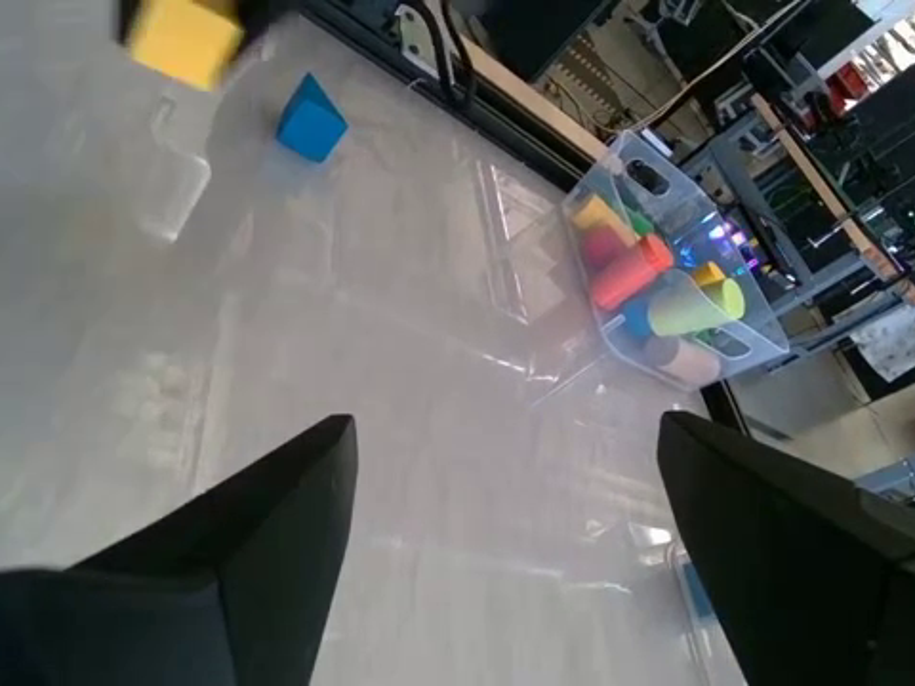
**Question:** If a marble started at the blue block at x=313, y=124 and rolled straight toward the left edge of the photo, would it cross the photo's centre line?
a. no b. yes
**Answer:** a

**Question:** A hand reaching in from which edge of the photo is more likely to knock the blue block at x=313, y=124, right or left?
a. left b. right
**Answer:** a

